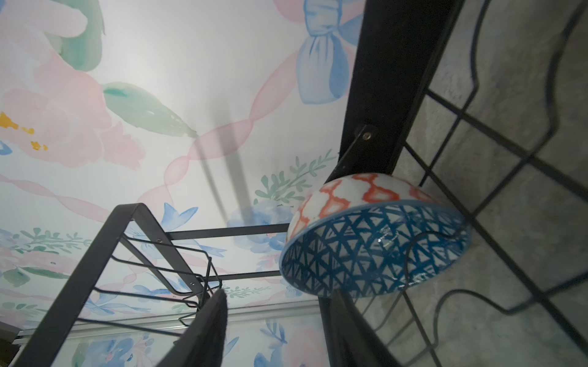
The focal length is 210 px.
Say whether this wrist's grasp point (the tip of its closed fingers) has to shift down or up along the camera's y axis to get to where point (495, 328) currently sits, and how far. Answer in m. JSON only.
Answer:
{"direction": "down", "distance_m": 0.027}

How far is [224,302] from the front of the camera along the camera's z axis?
0.086m

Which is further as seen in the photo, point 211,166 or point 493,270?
point 211,166

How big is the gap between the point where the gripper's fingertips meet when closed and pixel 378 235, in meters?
0.119

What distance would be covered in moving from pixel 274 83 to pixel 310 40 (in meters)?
0.047

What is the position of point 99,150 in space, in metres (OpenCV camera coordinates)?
(-0.213, -0.038, 0.245)

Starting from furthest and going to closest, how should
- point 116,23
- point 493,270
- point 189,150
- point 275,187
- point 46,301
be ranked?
point 46,301 → point 275,187 → point 189,150 → point 116,23 → point 493,270

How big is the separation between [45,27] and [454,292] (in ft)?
1.162

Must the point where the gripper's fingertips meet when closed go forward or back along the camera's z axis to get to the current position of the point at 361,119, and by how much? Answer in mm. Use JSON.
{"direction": "forward", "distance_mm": 45}

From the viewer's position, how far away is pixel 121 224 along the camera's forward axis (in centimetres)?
15.0

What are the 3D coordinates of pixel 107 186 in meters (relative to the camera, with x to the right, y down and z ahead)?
(-0.235, 0.003, 0.285)

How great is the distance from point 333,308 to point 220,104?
0.201 m

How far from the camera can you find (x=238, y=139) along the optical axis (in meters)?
0.243

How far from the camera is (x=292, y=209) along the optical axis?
334 millimetres

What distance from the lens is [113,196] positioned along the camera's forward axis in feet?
0.980

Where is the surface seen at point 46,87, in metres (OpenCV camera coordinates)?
(-0.220, -0.087, 0.195)

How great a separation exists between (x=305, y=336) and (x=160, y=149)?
2.087ft

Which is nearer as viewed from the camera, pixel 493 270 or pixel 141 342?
pixel 493 270

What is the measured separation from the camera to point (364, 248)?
180mm

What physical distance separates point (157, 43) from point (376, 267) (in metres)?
0.260

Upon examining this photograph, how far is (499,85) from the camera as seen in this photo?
0.315 feet

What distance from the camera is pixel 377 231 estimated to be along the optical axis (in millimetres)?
176

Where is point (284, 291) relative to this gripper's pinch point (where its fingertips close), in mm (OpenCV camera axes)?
(19, 234, 489)

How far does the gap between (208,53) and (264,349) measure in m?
0.700

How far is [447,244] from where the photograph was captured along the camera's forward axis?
134 millimetres

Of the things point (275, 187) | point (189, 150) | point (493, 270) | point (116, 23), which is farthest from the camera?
point (275, 187)
